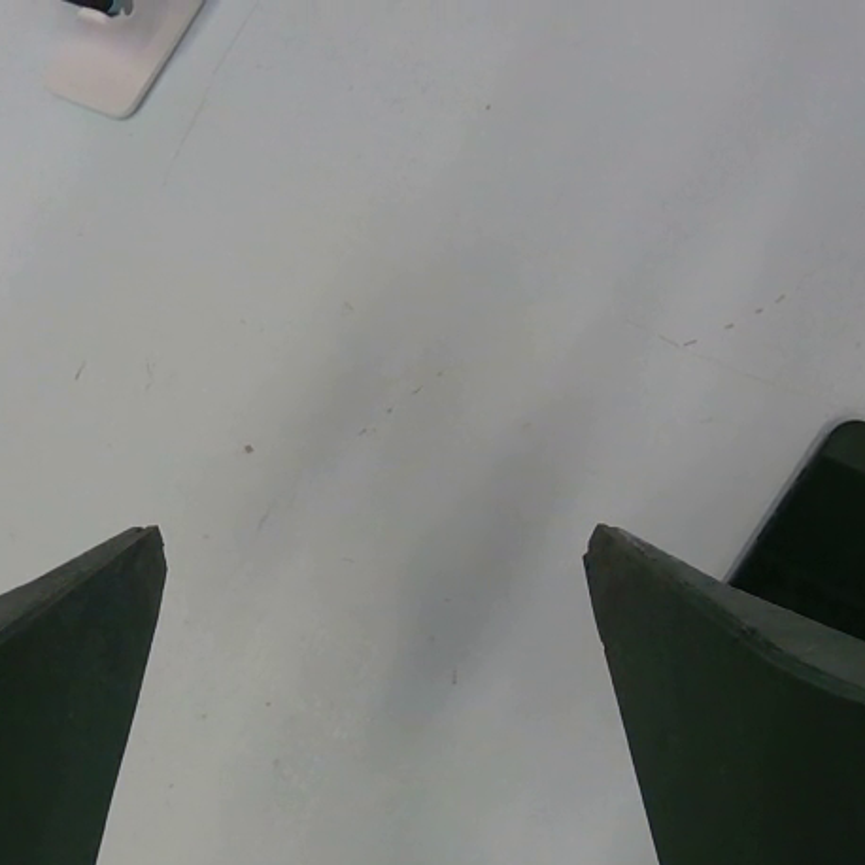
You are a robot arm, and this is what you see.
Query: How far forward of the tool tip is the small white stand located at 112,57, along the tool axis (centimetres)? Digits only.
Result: 36.8
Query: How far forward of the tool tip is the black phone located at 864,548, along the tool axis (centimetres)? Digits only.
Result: 7.7
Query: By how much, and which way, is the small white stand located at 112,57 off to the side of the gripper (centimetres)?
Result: left: 15.4
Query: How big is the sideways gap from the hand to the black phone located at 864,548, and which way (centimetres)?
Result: right: 19.8
